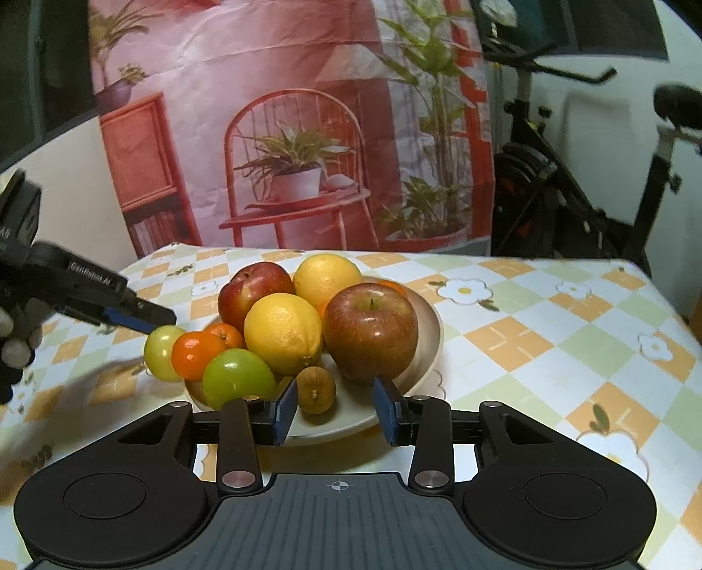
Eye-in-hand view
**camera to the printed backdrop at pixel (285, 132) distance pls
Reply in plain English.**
Roughly 81.1 cm.

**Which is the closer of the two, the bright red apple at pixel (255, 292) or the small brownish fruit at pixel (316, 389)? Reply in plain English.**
The nearer one is the small brownish fruit.

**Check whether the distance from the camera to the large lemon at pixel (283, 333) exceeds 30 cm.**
no

